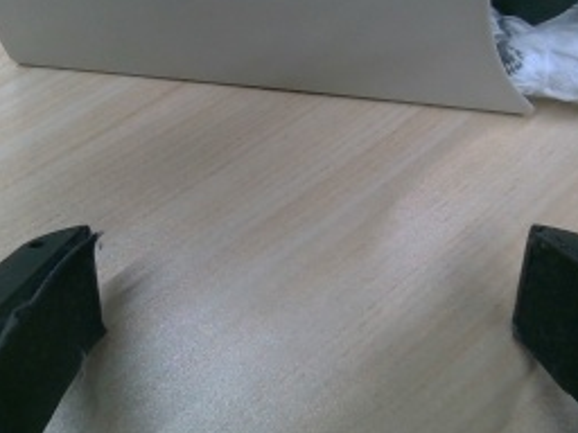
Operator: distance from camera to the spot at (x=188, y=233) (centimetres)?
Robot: Estimated at 11.2 centimetres.
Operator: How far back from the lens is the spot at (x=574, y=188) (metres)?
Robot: Maybe 0.125 metres.
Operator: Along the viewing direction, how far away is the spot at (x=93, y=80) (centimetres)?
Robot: Its depth is about 13.3 centimetres.
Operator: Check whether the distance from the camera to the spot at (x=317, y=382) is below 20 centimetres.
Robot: yes
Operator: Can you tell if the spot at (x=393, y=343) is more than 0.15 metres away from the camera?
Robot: no
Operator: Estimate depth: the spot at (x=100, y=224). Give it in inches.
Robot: The spot at (x=100, y=224) sits about 4.4 inches away.
